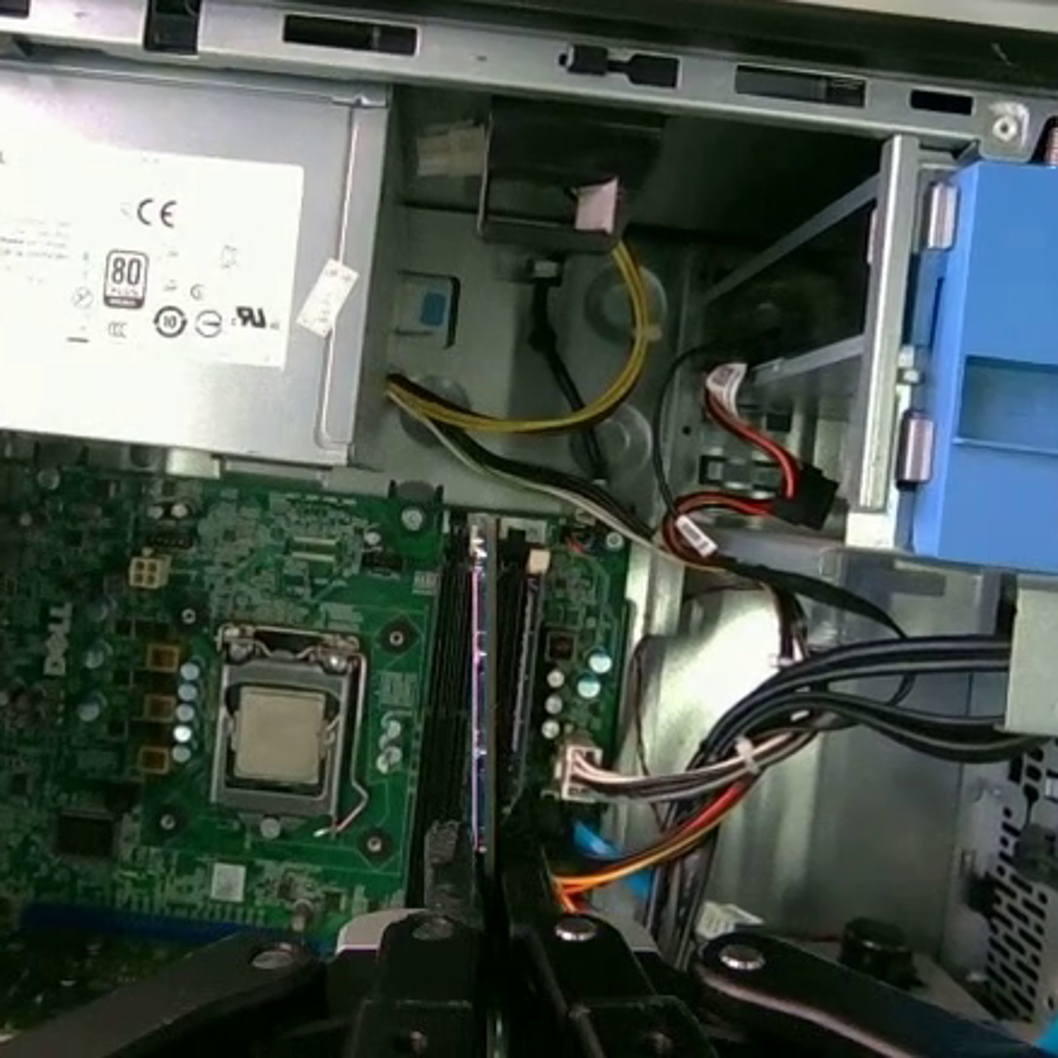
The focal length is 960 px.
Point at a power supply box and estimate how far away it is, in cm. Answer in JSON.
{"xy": [87, 251], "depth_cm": 20.1}
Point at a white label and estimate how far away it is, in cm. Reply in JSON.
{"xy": [328, 292], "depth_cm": 20.1}
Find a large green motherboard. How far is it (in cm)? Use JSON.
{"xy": [206, 649], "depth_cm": 34.2}
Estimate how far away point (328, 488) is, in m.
0.35
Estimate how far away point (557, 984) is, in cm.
9.5
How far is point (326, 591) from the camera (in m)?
0.34
